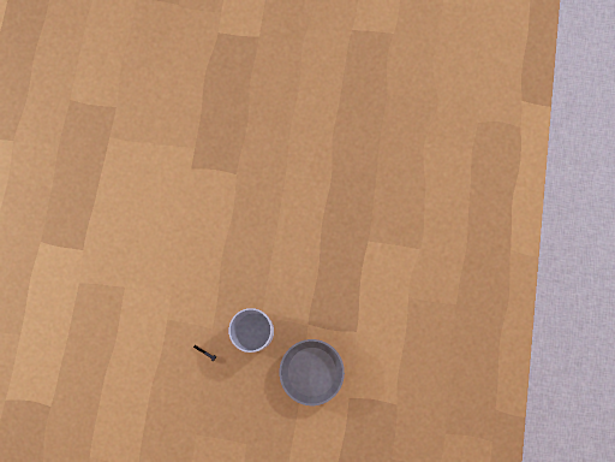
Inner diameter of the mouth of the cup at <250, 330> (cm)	4.5
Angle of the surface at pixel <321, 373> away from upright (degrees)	90
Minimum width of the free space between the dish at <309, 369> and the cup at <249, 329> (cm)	2.1
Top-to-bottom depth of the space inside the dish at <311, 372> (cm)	1.6
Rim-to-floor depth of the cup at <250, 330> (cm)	4.1
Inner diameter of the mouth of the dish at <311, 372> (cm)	6.9
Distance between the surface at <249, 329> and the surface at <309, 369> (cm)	8.4
